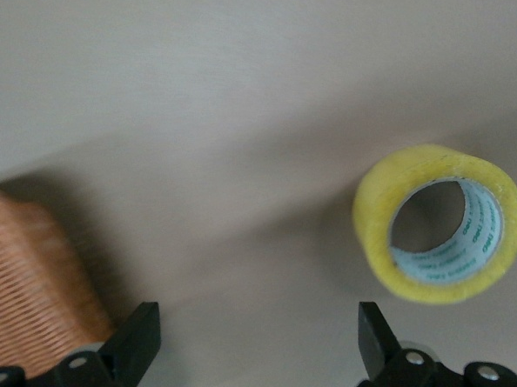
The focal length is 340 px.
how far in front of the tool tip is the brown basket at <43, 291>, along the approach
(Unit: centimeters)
5.4
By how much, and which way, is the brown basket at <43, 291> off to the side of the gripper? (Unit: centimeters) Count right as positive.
-14.6
